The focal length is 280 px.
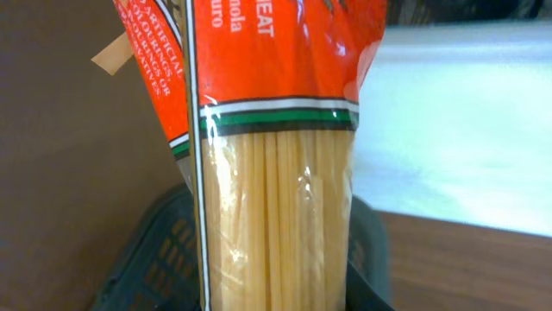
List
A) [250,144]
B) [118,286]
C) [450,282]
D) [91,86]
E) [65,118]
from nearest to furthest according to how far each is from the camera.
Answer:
[250,144] → [118,286] → [65,118] → [91,86] → [450,282]

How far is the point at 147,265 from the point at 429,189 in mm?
527

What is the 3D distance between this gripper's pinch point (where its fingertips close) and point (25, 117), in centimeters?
41.3

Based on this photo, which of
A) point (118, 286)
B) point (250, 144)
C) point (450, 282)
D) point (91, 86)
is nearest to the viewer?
point (250, 144)

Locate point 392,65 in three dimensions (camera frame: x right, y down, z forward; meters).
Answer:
(0.176, -0.140, 0.427)

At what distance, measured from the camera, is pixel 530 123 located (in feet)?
1.357

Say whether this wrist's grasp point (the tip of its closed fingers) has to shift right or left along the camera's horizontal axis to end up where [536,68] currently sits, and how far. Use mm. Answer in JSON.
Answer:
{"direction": "right", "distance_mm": 342}

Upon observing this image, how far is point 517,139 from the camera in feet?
1.429

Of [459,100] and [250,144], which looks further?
[459,100]

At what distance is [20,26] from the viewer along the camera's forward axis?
1.173ft

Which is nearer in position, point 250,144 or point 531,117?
point 250,144

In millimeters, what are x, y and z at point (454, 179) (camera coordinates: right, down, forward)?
(336, 43, 528)

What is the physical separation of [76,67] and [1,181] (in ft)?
0.593

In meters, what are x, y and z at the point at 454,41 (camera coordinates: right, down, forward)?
(0.250, -0.162, 0.390)

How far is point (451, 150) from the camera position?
1.603 feet

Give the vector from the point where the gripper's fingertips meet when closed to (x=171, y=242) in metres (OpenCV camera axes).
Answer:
(-0.160, 0.096, 0.328)

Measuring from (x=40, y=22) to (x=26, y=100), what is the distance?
11.3cm

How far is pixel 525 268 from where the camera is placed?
0.504m

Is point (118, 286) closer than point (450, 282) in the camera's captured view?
Yes

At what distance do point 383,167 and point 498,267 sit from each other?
0.896ft

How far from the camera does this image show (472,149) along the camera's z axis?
18.66 inches

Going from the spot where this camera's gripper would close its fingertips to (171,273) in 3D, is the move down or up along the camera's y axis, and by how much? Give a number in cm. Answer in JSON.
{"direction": "down", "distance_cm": 14.4}

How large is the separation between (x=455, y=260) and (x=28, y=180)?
699 mm

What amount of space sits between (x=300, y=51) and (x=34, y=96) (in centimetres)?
44.2

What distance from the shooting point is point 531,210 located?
0.517 m

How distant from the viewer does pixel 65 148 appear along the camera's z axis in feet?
1.244

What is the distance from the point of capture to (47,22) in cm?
38.2
